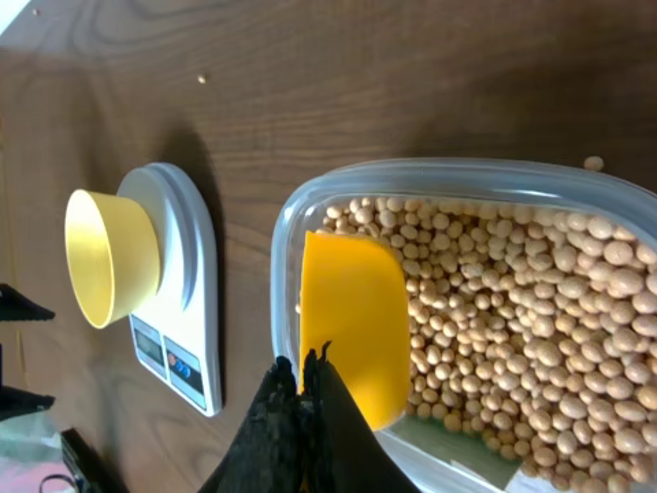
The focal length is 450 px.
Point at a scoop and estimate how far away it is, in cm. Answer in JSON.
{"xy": [352, 296], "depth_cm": 12.7}
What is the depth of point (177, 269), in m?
0.363
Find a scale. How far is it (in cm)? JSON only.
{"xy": [173, 321], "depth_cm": 40.8}
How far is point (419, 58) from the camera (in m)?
0.225
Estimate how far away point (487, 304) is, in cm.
16.8
